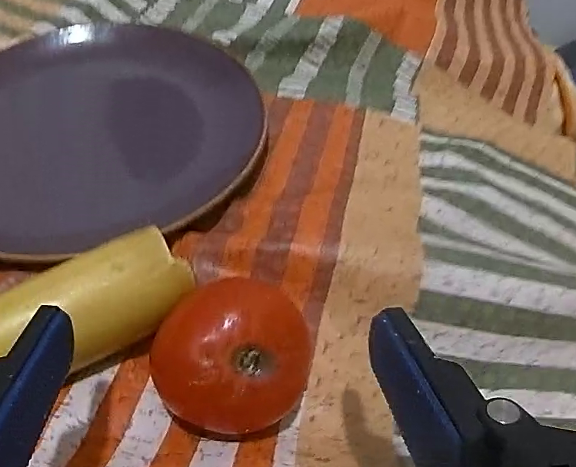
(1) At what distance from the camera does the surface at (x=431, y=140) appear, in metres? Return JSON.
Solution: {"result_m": 0.265}
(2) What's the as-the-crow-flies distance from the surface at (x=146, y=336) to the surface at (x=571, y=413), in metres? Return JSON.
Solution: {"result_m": 0.175}
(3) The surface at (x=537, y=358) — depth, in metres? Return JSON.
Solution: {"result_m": 0.180}
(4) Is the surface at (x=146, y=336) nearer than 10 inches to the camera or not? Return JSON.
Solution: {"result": true}
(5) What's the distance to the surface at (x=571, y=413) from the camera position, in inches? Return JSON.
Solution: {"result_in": 6.5}
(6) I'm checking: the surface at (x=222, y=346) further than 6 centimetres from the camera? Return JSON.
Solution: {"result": true}
